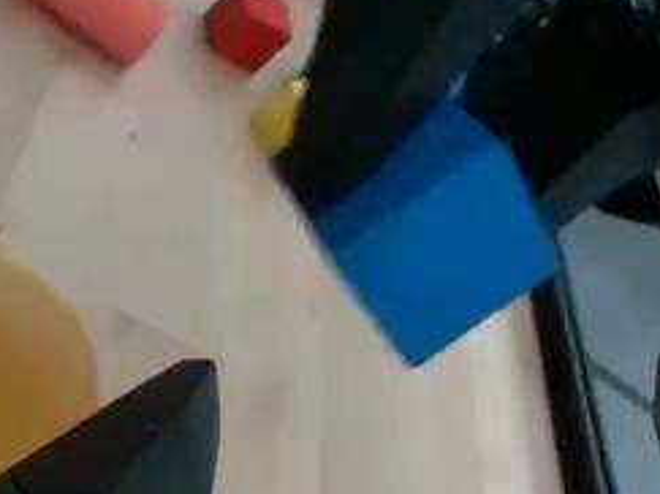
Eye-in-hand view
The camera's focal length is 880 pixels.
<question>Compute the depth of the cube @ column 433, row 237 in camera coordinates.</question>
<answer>5.0 in.</answer>
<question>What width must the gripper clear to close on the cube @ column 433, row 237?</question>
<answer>1.2 in.</answer>
